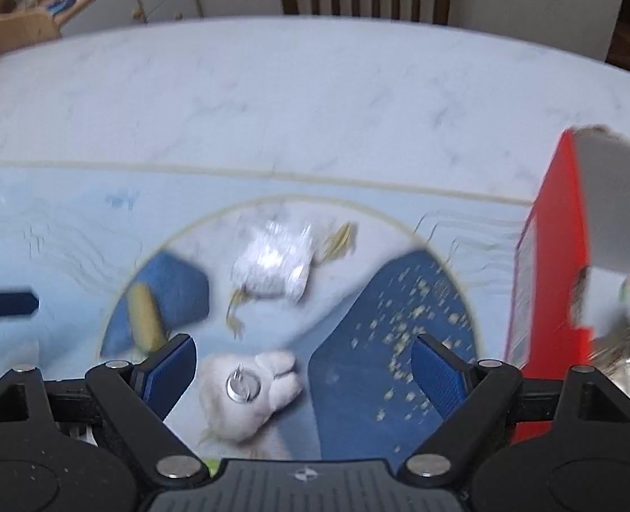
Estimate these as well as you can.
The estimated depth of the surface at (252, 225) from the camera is 0.31 m.
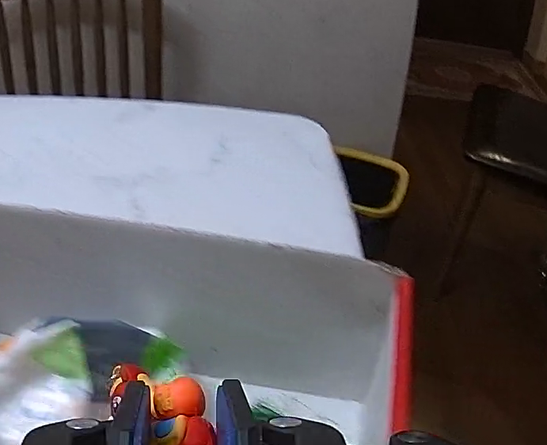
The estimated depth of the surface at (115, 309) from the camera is 0.33 m.
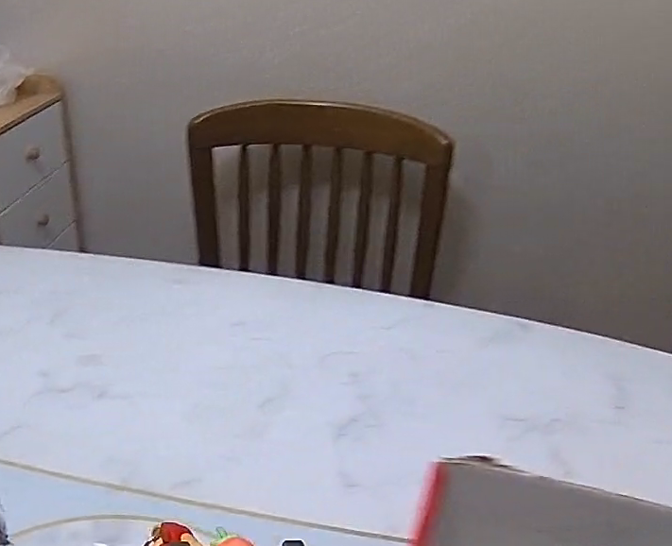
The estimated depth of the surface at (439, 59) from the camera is 1.22 m.
